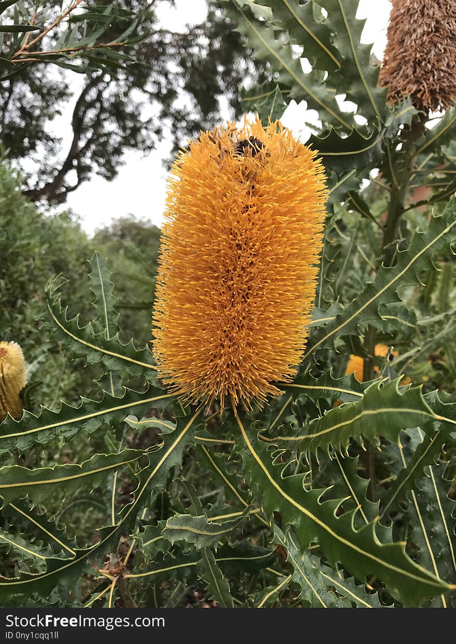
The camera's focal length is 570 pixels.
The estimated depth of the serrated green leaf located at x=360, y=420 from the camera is 314 mm.
